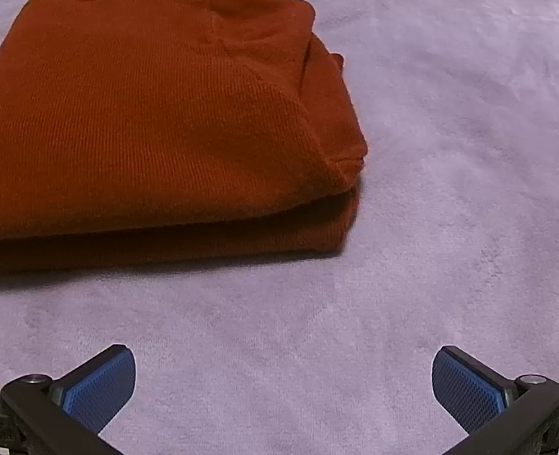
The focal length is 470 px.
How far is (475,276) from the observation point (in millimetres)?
246

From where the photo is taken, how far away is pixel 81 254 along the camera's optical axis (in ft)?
0.78

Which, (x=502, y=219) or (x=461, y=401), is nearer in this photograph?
(x=461, y=401)

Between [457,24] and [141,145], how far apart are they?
0.31 meters

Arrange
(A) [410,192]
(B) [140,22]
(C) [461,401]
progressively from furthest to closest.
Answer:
(B) [140,22]
(A) [410,192]
(C) [461,401]

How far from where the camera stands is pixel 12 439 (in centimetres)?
7.5

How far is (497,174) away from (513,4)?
0.26m

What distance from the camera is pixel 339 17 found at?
38.5cm

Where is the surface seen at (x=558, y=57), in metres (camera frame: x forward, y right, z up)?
(0.367, 0.256, 0.158)

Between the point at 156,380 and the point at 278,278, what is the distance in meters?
0.08

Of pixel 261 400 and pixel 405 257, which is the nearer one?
pixel 261 400

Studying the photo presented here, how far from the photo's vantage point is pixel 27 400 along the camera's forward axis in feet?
0.24

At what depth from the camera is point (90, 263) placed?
0.24m

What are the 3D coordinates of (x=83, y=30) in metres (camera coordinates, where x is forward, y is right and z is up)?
(0.296, -0.138, 0.139)

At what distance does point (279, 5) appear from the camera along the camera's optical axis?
0.34 metres

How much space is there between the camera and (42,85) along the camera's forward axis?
0.25 meters

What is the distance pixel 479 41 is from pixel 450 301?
0.26m

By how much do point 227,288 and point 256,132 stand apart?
0.08 metres

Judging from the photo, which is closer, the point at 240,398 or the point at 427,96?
the point at 240,398

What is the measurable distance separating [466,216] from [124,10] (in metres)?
0.29

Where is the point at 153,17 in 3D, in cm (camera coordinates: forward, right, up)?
(33.2, -9.6, 16.0)

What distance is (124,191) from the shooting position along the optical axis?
22.0 centimetres

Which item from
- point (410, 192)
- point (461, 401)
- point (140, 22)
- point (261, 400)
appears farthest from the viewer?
point (140, 22)
